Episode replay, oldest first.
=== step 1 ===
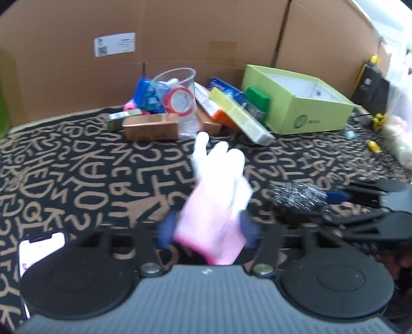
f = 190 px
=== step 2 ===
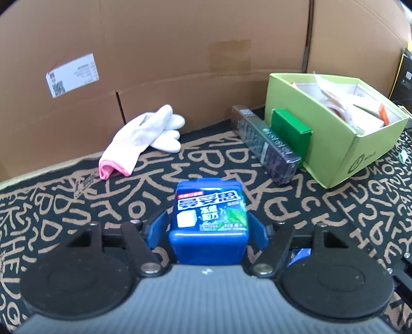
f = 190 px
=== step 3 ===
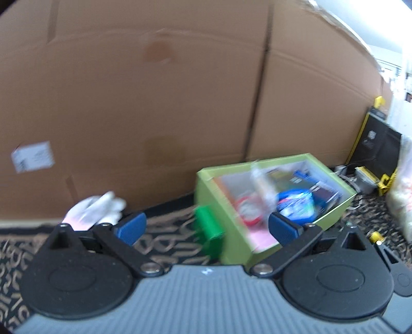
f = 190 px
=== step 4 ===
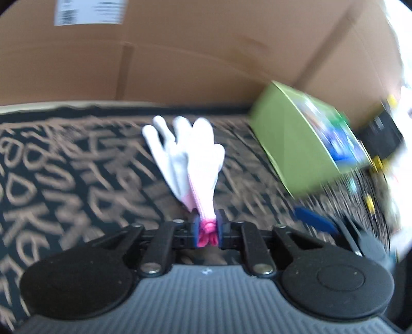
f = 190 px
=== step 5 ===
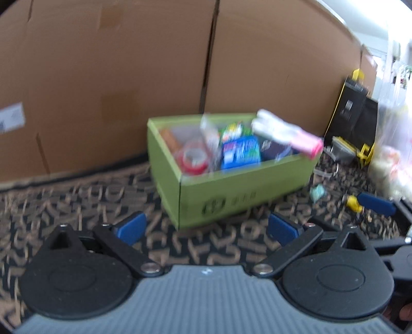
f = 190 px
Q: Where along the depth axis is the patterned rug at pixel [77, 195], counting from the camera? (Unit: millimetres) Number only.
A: 268
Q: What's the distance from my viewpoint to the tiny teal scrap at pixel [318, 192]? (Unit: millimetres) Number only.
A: 346
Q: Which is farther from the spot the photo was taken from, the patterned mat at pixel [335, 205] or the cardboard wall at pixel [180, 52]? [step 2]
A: cardboard wall
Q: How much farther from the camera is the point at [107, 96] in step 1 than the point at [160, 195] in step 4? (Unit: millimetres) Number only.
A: 180
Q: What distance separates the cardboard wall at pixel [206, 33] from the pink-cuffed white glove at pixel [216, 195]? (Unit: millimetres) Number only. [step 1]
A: 369
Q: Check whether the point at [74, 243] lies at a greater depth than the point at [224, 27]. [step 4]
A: No
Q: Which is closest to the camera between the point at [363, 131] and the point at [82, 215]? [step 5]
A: point at [82, 215]
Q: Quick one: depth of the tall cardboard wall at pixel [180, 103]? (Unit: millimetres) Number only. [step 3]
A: 287
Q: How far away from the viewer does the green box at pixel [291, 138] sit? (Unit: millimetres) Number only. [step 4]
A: 270
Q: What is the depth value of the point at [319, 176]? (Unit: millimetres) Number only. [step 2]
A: 217
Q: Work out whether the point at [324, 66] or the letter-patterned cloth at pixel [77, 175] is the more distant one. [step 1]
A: point at [324, 66]
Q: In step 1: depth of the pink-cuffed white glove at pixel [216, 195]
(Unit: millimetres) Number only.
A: 146
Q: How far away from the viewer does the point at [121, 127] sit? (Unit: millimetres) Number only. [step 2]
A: 280
